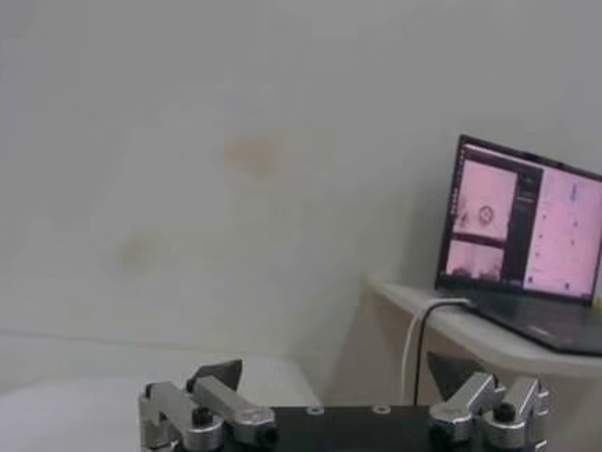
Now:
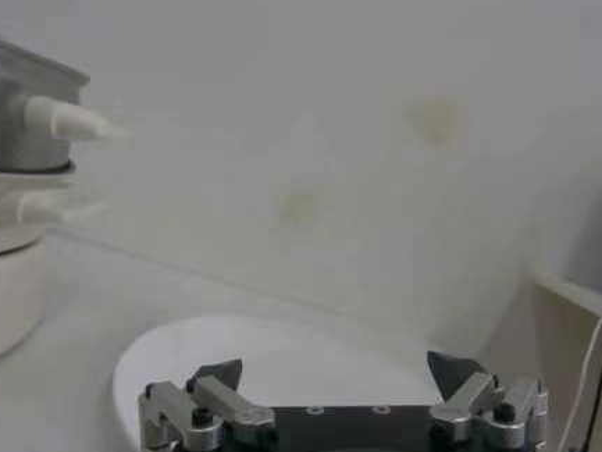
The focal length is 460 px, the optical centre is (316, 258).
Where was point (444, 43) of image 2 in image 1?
[252, 81]
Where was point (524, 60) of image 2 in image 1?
[329, 91]
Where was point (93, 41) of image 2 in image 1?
out of view
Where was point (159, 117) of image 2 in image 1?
out of view
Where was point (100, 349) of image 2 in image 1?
out of view
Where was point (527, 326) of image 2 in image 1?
[374, 328]
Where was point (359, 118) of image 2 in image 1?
[181, 159]
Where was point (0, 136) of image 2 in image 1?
out of view
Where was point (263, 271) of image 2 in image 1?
[107, 321]
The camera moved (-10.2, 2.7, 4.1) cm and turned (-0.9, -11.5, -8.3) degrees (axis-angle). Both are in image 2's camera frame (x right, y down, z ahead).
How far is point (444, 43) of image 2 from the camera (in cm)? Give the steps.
In image 1: (252, 81)
Lens distortion: small
With the camera's turn undone = (252, 81) rotated by (0.9, 11.5, 8.3) degrees = (371, 72)
Disparity in x = 371 − 444 = -73 px
Pixels from centre = 371 − 316 = 55 px
Depth = (focal length × move right − pixels from centre × move ahead) ÷ disparity = (460 × (-10.2) − 55 × 4.1) ÷ (-73) = (-4692 − 225.5) ÷ (-73) = -4917.5 ÷ (-73) = 67.4 cm
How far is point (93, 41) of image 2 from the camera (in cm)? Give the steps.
In image 1: out of view, so can't triangulate
Depth ≈ 63.7 cm
